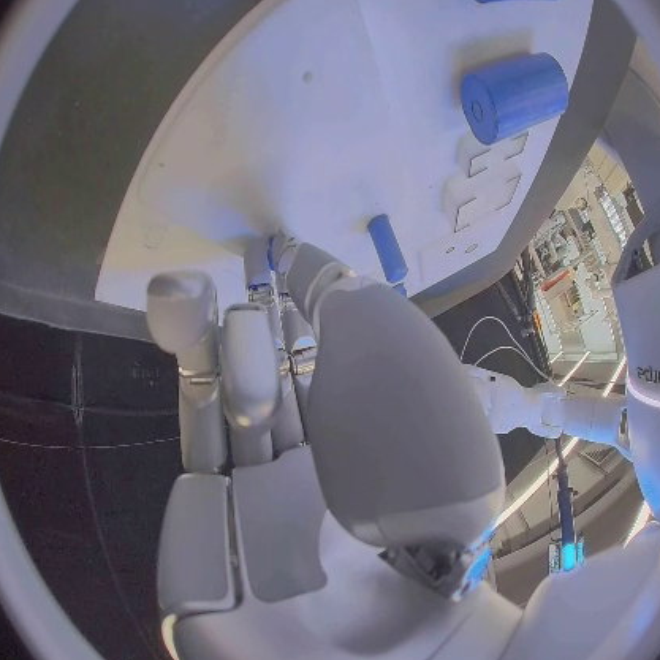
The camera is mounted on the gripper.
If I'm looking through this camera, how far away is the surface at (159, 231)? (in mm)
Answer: 101 millimeters
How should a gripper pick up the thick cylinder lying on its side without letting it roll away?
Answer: Grip it gently across its curved sides.
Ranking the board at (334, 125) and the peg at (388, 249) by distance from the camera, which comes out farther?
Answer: the peg
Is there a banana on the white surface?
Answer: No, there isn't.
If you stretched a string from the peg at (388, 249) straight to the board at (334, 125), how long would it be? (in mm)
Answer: 71 millimeters
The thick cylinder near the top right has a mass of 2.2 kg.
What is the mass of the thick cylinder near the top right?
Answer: The thick cylinder has a mass of 2.2 kg.
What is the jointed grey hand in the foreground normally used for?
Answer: It is normally used for grasping and manipulating objects.
